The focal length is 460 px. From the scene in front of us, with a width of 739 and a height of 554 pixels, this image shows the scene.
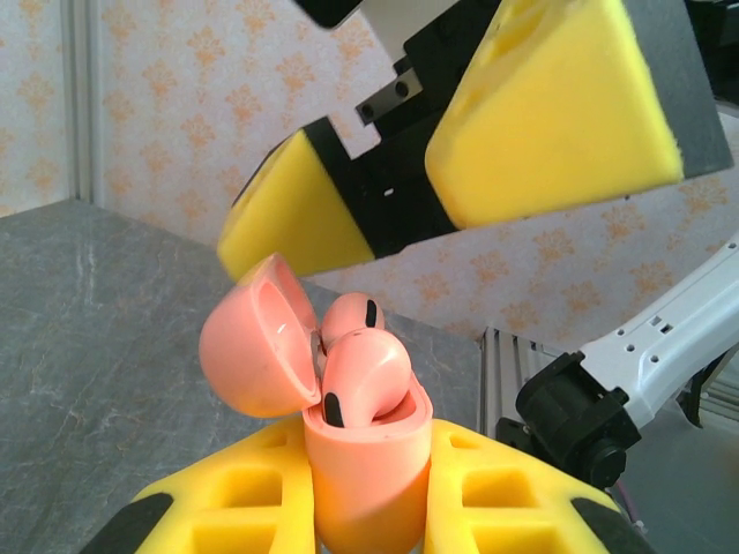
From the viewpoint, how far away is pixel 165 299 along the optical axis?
1.873ft

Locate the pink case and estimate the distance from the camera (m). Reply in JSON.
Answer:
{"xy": [367, 463], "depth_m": 0.065}

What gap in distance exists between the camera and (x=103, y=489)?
0.341m

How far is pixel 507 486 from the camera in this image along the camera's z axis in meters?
0.068

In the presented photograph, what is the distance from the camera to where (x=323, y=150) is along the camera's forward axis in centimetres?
17.3

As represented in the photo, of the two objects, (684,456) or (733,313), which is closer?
(733,313)

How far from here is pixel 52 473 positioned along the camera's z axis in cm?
34.1

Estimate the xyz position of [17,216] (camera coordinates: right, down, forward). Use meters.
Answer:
(-0.505, -0.090, 0.656)

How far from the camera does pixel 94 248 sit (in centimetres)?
62.9

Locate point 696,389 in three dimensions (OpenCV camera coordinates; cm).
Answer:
(46.0, 15.4, 62.1)

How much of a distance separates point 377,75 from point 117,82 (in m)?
0.419

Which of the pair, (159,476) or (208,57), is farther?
(208,57)

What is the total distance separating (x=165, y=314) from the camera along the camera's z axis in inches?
21.37

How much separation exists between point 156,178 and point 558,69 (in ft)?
2.629

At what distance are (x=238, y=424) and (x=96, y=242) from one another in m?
0.392

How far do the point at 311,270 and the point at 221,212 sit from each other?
0.643 m

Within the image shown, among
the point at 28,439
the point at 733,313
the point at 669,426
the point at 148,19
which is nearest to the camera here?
the point at 733,313

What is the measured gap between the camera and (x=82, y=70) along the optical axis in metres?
0.691
